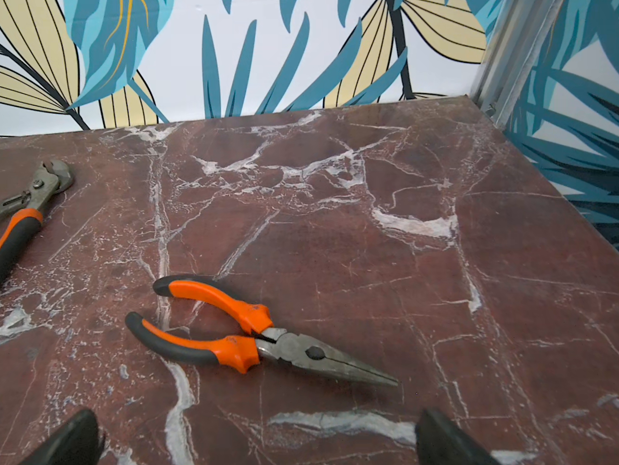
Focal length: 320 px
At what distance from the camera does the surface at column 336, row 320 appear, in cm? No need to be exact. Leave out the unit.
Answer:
22
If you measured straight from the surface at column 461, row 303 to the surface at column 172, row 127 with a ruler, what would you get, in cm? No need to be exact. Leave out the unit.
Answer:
34
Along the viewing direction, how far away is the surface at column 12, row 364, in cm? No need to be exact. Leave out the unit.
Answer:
18
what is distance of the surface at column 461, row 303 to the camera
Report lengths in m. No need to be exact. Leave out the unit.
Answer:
0.23
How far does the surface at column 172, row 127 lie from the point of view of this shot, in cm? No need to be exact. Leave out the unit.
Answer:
38
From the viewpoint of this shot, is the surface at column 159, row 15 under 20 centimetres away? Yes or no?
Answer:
No.
